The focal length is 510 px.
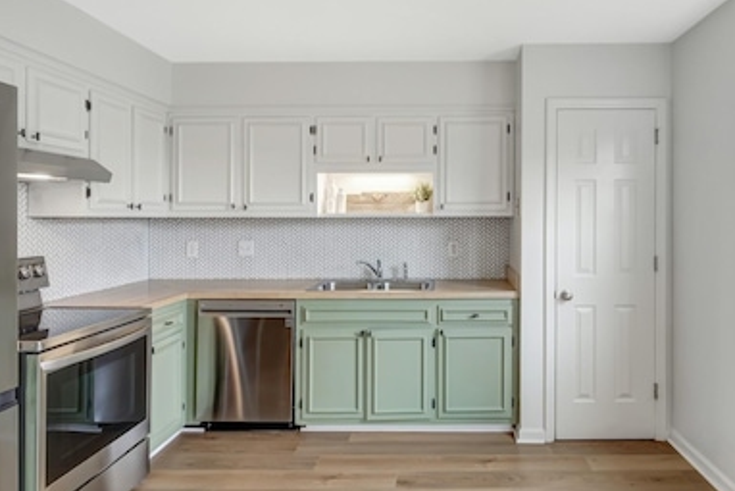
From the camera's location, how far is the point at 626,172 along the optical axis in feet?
9.70

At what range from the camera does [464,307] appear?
320 centimetres

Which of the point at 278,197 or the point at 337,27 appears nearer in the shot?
the point at 337,27

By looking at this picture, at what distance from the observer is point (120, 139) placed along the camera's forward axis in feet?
10.6

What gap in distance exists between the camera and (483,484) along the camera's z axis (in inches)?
104

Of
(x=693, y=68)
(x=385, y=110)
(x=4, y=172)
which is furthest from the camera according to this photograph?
(x=385, y=110)

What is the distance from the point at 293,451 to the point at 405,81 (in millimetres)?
2484

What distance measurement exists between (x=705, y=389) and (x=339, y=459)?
6.89ft

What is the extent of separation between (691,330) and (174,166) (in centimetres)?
352

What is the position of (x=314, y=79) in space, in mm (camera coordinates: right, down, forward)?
(-341, -1156, 3554)

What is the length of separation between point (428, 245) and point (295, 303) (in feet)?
3.51

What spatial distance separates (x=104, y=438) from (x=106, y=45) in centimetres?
212

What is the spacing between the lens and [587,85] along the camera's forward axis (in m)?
2.98

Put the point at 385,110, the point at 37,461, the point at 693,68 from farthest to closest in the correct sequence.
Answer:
the point at 385,110 → the point at 693,68 → the point at 37,461

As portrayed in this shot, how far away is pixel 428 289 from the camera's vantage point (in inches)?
137

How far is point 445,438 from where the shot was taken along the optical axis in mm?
3230

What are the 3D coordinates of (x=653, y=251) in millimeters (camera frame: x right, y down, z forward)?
(1787, 35, 2942)

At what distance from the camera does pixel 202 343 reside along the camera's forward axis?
340 centimetres

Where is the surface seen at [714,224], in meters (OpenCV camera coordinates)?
(1.83, -0.11, 2.44)

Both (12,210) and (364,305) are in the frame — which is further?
(364,305)

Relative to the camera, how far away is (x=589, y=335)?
303cm

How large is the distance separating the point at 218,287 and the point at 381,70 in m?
1.87

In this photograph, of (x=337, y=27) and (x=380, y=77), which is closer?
(x=337, y=27)
